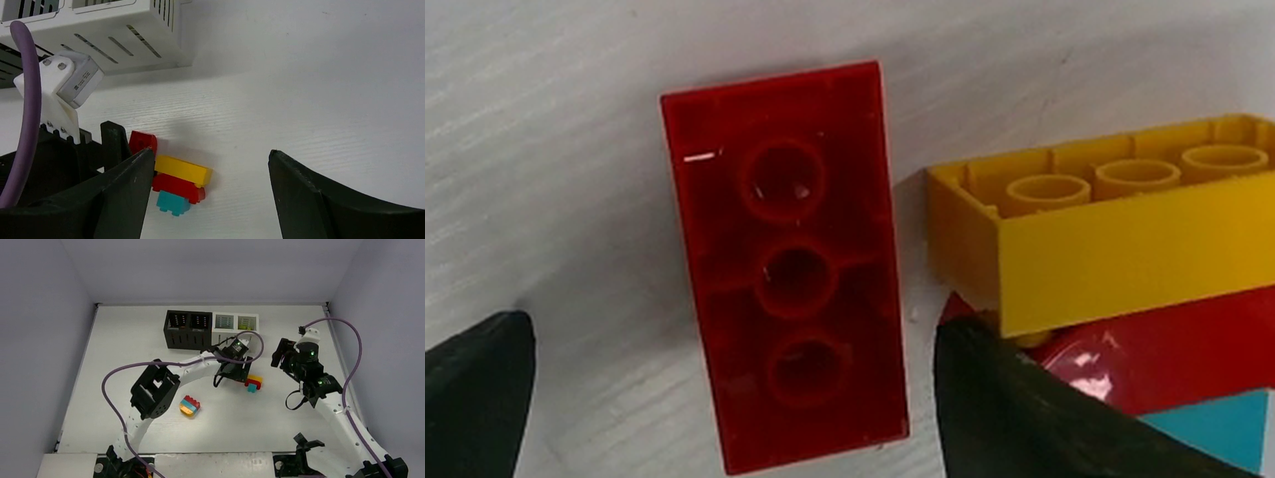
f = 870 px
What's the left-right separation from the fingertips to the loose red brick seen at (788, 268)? Right: 1.0cm
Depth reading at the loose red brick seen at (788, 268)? Approx. 13.5cm
